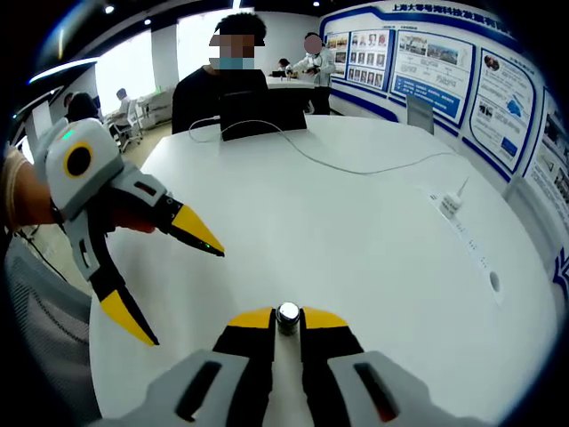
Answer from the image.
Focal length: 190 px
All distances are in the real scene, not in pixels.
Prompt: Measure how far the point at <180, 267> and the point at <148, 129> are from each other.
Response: 192.7in.

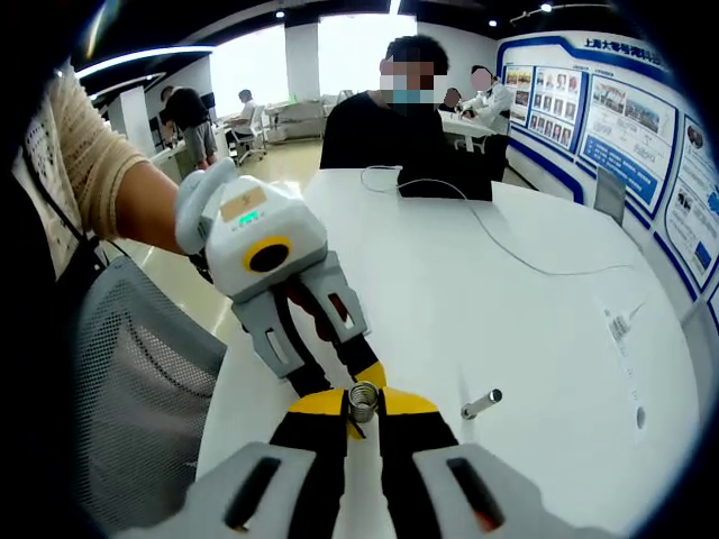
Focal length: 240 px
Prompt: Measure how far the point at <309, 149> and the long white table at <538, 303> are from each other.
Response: 160.6in.

